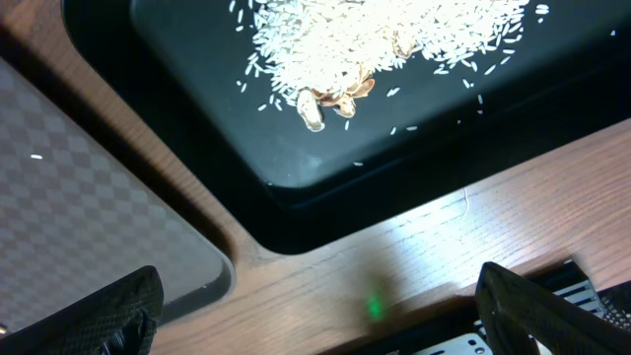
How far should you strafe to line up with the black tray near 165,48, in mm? Estimate: 85 mm left.
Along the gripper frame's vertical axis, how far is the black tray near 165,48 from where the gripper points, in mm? Looks like 62 mm up.
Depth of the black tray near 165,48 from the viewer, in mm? It's roughly 182 mm from the lens.
